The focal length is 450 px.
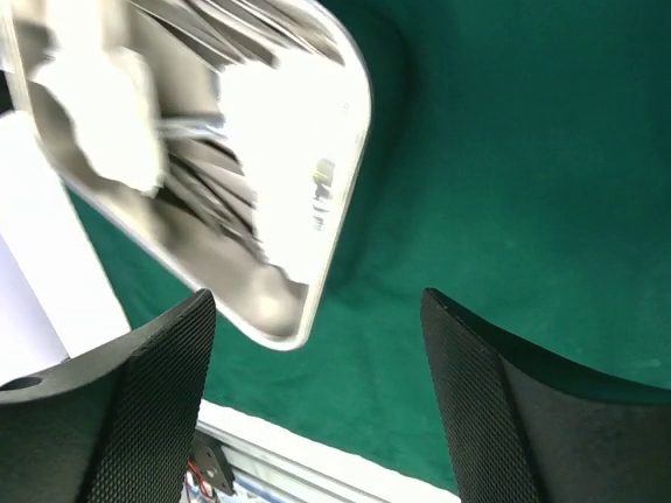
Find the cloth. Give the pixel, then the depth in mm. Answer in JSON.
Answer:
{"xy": [537, 137], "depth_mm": 150}

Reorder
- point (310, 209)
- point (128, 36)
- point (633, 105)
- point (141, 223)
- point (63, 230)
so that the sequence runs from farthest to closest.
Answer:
point (63, 230), point (141, 223), point (128, 36), point (310, 209), point (633, 105)

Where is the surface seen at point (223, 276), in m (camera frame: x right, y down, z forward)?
(-0.067, 0.015, 0.269)

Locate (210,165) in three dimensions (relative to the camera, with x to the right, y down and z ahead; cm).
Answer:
(-7.2, -5.0, 25.6)

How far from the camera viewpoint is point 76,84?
0.800 feet

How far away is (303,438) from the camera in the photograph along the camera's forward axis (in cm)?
33.3

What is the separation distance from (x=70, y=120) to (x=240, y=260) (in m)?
0.146

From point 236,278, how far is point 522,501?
0.210 meters

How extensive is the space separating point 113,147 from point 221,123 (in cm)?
7.5

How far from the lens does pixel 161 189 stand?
288 mm

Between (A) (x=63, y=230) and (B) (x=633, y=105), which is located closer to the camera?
(B) (x=633, y=105)

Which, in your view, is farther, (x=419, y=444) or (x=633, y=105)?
(x=419, y=444)

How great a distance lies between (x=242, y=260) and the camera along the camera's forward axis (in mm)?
270

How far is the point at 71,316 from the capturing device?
58.0 centimetres

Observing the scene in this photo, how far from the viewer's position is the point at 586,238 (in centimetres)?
15.5

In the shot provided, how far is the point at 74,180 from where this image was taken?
28.6cm

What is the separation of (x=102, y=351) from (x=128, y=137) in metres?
0.193

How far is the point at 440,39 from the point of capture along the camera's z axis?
155 mm
